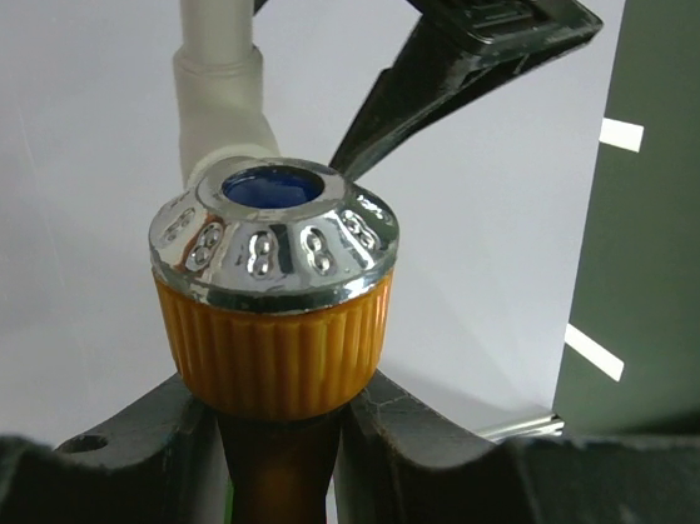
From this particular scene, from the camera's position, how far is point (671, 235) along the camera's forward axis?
123.1cm

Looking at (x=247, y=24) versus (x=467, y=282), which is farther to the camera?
(x=467, y=282)

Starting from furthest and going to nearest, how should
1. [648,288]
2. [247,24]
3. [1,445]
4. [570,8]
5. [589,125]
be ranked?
1. [648,288]
2. [589,125]
3. [570,8]
4. [247,24]
5. [1,445]

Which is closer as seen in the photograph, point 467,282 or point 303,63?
point 303,63

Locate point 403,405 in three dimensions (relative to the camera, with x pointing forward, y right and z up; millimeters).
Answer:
(92, 9, -24)

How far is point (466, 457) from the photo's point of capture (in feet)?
0.217

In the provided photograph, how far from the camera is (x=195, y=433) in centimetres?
7.9

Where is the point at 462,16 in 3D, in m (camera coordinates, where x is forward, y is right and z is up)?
(0.166, 0.032, 0.072)

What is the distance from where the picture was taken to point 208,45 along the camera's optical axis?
185 millimetres

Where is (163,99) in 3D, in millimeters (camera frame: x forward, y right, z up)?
(532, -189, 164)

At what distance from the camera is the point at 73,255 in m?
0.555

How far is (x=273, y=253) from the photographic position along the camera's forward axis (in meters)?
0.079

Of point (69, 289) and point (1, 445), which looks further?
point (69, 289)

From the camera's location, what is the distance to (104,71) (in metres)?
0.500

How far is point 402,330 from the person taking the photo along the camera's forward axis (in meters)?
0.758

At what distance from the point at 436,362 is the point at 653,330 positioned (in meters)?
0.771

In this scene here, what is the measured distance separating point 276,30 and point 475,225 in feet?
1.157

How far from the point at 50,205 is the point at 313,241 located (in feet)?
1.780

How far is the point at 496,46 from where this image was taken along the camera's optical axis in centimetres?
16.6

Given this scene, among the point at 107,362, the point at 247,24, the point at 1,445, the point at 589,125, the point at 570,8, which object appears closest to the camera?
the point at 1,445

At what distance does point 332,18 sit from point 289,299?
1.818ft

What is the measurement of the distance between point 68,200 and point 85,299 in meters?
0.116

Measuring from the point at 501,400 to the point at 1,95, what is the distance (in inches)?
31.31
